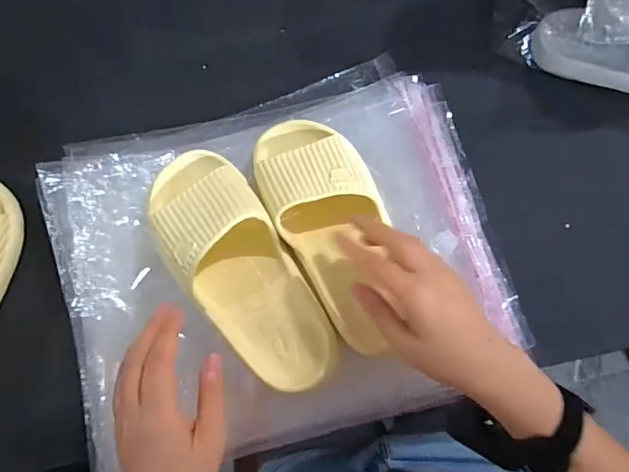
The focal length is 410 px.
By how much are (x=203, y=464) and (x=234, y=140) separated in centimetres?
30.3

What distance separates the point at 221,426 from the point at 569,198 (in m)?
0.619

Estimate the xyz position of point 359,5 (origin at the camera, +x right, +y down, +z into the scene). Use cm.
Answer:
(5.8, -28.9, 51.6)

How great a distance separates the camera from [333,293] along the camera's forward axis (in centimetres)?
37.8

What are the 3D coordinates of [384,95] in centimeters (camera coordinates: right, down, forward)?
(7.6, -15.1, 44.0)

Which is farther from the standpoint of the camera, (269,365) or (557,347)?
(557,347)

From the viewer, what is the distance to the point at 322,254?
39.2 cm

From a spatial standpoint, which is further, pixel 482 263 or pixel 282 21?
pixel 282 21

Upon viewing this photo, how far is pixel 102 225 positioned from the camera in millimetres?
425

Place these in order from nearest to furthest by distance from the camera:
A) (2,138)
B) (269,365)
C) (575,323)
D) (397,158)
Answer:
1. (269,365)
2. (397,158)
3. (2,138)
4. (575,323)

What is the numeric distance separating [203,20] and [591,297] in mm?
734

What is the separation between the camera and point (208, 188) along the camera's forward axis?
391 millimetres

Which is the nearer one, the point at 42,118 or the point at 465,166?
the point at 465,166

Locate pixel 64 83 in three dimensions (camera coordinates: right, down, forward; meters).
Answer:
(-0.307, -0.188, 0.542)

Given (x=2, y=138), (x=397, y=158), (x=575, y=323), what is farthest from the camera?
(x=575, y=323)

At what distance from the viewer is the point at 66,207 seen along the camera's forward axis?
1.372ft

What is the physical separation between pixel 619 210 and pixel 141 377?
67.0 centimetres

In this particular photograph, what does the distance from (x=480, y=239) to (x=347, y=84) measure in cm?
21.9

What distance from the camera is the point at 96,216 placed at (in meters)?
0.424

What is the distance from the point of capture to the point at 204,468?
0.298 m

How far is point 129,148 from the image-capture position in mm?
450

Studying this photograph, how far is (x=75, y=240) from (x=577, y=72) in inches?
22.06

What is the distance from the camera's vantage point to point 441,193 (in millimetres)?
406
